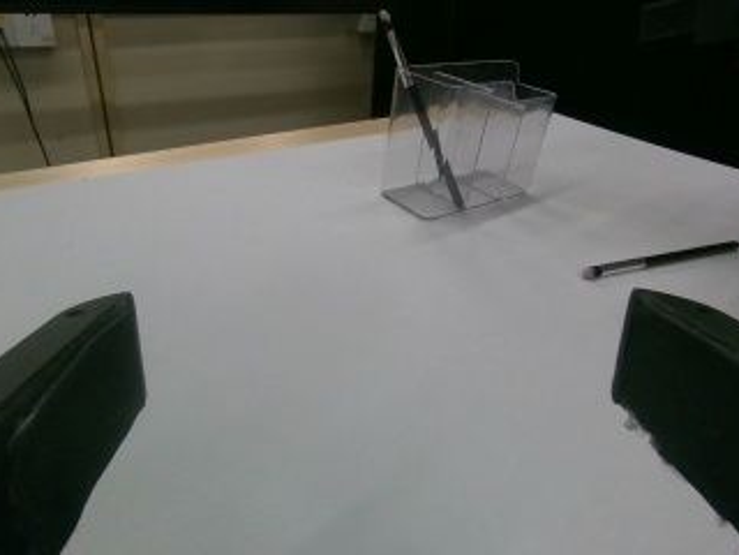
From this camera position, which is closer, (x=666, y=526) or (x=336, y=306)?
(x=666, y=526)

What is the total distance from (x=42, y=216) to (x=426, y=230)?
27.2 centimetres

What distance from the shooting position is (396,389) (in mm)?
235

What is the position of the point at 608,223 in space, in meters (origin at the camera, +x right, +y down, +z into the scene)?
(0.192, -0.044, 0.419)

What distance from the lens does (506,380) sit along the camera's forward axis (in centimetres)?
25.0

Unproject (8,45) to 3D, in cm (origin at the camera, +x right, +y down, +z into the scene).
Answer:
(-84.7, -54.5, 110.2)

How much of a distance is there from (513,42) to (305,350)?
1237 mm

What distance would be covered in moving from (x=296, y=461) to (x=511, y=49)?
1299 mm

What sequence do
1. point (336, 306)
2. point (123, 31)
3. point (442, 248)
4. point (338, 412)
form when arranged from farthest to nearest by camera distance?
point (123, 31) > point (442, 248) > point (336, 306) > point (338, 412)

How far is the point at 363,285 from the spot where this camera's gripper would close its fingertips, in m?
0.190

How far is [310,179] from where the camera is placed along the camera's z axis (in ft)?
1.419

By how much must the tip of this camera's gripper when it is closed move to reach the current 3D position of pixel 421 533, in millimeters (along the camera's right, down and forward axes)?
(18, 83, 64)

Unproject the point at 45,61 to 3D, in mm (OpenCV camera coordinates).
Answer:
(-805, -537, 1175)

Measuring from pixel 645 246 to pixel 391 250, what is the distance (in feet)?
0.648

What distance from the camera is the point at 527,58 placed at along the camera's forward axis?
123.3 cm

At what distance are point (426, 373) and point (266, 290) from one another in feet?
0.344

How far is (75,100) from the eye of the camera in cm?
126.1

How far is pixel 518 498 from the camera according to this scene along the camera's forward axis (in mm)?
196

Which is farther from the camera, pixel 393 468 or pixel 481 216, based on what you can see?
pixel 481 216

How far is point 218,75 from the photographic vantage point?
4.843ft

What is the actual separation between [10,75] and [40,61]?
0.255ft

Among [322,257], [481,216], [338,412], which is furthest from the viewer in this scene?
[481,216]

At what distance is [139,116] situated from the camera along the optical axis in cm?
139.0

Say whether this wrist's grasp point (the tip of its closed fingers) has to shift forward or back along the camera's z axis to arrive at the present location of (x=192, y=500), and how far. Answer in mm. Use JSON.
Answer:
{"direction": "forward", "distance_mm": 62}

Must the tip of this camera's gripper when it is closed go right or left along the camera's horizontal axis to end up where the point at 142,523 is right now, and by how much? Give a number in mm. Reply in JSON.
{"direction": "left", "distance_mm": 79}

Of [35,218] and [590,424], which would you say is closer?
[590,424]

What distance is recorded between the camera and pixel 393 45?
1.198 feet
